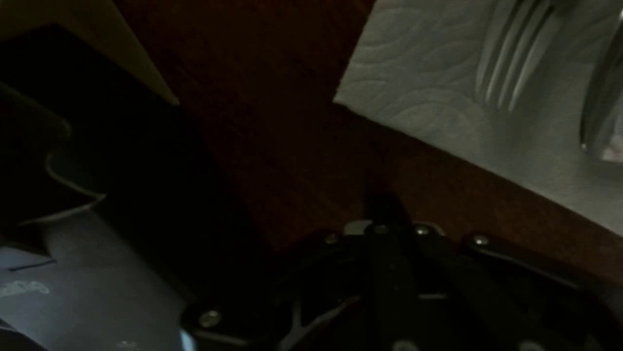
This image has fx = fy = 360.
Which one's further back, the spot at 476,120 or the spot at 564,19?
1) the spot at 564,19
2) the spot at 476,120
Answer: 2
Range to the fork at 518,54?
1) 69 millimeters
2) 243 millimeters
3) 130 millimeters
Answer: 3
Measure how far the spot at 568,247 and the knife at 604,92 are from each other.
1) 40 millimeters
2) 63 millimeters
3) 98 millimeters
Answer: 3
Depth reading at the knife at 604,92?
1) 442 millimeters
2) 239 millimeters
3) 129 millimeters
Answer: 3
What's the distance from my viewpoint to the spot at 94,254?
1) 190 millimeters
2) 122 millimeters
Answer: 2
